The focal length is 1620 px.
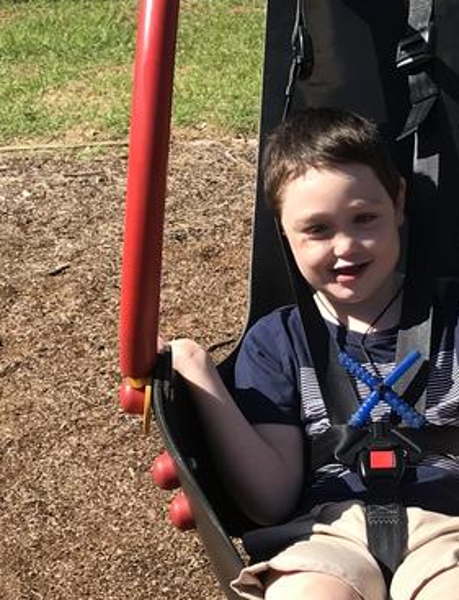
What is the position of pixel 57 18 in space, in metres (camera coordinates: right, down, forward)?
(-0.99, -1.63, 9.67)

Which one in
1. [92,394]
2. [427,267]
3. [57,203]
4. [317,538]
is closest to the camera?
[317,538]

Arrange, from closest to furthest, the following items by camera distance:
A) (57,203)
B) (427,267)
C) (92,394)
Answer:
(427,267), (92,394), (57,203)

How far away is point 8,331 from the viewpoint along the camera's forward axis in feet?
17.0

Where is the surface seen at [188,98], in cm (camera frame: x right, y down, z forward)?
(-19, -92, 760)

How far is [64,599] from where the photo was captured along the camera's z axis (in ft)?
12.4

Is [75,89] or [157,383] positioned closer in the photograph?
[157,383]

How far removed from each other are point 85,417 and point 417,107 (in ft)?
6.25

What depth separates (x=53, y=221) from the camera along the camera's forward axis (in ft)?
20.1

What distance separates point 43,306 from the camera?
17.6ft

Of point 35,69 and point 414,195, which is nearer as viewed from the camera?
point 414,195

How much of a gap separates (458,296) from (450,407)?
8.7 inches

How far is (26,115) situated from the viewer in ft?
24.8

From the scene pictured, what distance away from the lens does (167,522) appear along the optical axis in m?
4.08

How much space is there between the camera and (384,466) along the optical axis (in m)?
2.50

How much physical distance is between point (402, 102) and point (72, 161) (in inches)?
154

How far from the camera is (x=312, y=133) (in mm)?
2671

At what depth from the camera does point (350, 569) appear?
87.7 inches

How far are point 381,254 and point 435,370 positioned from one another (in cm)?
23

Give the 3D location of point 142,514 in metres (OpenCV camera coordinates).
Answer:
(-0.22, 0.55, 4.15)

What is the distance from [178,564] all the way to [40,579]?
33 cm

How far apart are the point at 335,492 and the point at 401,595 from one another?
0.35 metres

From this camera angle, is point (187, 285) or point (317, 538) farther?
point (187, 285)
